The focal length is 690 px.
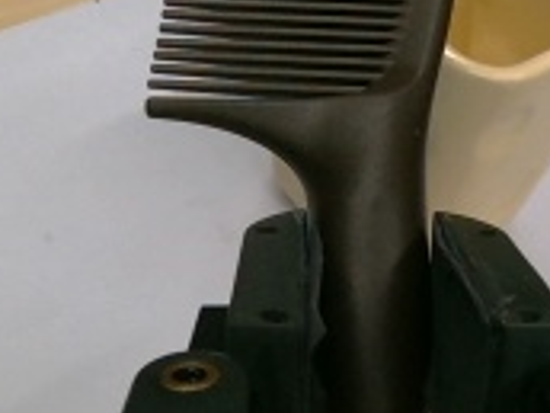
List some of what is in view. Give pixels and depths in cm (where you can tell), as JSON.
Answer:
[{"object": "comb", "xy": [366, 209], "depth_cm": 9.7}, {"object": "cup", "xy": [532, 49]}]

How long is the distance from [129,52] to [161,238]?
101mm

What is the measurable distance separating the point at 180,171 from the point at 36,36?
0.320 feet

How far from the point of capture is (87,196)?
0.871 ft

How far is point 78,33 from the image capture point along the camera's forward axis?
320 millimetres

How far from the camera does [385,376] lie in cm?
9.2

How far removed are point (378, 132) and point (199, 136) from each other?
7.89 inches

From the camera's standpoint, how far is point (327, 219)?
0.10m

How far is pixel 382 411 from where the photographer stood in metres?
0.09

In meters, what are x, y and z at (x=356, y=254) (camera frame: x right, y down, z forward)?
(0.012, 0.007, 0.097)

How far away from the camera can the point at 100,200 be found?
265 millimetres

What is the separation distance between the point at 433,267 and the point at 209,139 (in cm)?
20.1

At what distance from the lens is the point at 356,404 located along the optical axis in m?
0.09

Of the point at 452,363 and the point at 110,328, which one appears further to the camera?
the point at 110,328

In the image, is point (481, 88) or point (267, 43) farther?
point (481, 88)

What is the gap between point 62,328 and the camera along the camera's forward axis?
9.08 inches

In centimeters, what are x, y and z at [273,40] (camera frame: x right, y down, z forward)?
(0.0, -2.4, 10.3)

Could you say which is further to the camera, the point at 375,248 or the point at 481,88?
the point at 481,88
